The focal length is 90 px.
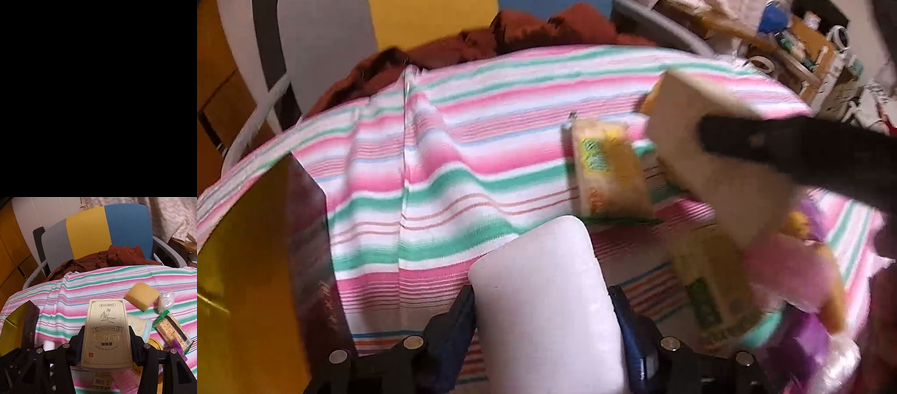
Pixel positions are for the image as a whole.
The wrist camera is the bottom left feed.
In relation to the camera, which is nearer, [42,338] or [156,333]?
[156,333]

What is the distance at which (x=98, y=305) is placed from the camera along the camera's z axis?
123 mm

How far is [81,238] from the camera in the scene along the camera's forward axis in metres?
0.72

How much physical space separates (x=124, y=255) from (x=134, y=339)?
0.34 m

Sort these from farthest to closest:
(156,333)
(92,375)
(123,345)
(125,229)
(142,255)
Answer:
(125,229) → (142,255) → (156,333) → (92,375) → (123,345)

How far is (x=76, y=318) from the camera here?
0.805 feet

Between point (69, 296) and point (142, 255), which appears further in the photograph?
point (142, 255)

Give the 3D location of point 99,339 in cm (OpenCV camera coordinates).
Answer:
(0.1, 4.6, 9.0)

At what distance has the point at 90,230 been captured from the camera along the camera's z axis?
2.204 feet

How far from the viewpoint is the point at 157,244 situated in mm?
553

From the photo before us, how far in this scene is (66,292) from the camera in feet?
1.06

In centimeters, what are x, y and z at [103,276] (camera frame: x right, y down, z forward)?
(1.9, -6.8, 33.2)

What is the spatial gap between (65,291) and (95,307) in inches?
9.20

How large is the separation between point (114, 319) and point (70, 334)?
0.518ft

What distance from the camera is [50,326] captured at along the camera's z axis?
240mm

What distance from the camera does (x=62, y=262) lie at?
912mm

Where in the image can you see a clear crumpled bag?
(166, 300)

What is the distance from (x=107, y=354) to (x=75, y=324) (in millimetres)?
171

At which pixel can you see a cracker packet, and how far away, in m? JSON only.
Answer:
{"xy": [172, 331], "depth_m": 0.134}

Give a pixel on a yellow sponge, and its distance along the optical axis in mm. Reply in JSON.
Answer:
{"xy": [143, 295], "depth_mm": 200}
